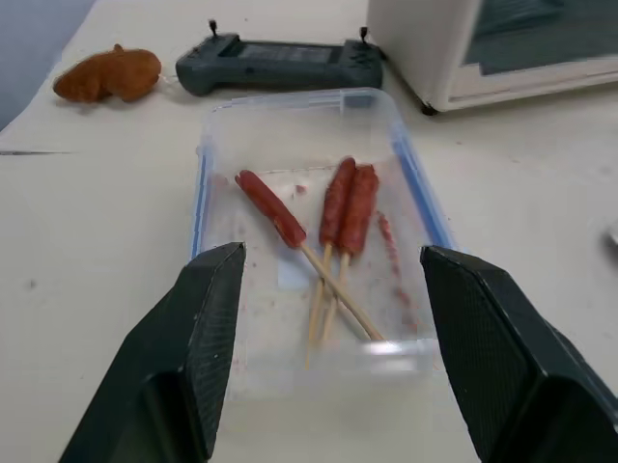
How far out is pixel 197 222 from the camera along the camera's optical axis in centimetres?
22.2

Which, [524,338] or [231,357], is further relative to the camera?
[231,357]

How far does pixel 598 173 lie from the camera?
0.993 ft

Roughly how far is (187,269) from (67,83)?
42.0cm

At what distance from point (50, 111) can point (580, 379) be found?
0.505 meters

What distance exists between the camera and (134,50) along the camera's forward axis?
0.407 m

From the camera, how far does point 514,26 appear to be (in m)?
0.291

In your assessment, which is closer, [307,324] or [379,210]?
[307,324]

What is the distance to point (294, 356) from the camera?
0.217 m

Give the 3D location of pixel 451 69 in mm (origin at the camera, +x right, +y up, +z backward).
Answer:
(120, 135, -314)

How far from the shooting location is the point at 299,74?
0.377m

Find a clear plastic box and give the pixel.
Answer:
[218, 145]

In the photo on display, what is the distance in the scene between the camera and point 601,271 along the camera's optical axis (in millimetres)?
241

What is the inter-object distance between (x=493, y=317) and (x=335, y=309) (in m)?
0.171

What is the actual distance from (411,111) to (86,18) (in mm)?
543

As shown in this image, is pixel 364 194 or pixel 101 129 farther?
pixel 101 129

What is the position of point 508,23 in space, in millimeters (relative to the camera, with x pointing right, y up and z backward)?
(155, 161, -289)

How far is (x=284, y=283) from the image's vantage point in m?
0.251
